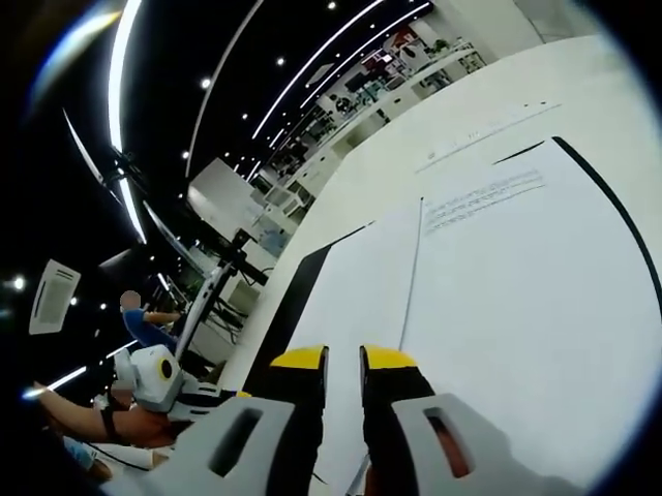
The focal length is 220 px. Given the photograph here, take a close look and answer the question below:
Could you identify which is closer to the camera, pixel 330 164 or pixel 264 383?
pixel 264 383

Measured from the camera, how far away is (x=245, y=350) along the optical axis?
1.270 feet

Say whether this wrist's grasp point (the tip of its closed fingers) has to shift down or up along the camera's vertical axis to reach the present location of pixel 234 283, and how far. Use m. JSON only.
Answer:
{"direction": "down", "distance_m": 0.221}

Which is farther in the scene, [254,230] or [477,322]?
[254,230]

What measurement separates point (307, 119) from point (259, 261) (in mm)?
4622

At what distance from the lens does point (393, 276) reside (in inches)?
8.05

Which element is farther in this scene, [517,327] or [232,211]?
[232,211]

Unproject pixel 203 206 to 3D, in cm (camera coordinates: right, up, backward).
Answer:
(-290.1, 100.1, -396.0)

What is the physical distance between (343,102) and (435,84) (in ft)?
8.412

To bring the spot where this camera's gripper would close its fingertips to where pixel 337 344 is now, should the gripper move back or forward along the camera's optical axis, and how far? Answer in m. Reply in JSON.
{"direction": "forward", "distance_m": 0.077}

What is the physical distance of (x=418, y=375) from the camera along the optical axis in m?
0.077

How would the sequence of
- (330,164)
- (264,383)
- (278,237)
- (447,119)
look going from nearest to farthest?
(264,383) → (447,119) → (330,164) → (278,237)

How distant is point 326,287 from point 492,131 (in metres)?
0.339

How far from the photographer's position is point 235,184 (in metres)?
4.252

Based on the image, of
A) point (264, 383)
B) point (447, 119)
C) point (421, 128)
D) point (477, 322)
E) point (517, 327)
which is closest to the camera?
point (264, 383)

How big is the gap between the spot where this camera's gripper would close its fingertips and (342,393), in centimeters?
6.1

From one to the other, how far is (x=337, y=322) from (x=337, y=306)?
26 mm

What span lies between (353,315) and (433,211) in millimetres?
138

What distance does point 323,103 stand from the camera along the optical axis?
15.876 ft

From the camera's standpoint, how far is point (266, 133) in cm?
489.6

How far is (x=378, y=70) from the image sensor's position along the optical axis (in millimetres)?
3301

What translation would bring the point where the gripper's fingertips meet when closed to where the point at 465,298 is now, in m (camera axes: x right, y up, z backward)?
(0.081, 0.031, -0.002)

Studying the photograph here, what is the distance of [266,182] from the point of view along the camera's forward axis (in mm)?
5077

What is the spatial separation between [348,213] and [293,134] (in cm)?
553.5

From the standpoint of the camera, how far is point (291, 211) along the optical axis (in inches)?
126.96

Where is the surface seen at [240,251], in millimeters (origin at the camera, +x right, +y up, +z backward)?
(-291, 4, -601)

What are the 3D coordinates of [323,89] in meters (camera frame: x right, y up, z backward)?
(-0.424, 4.420, -4.693)
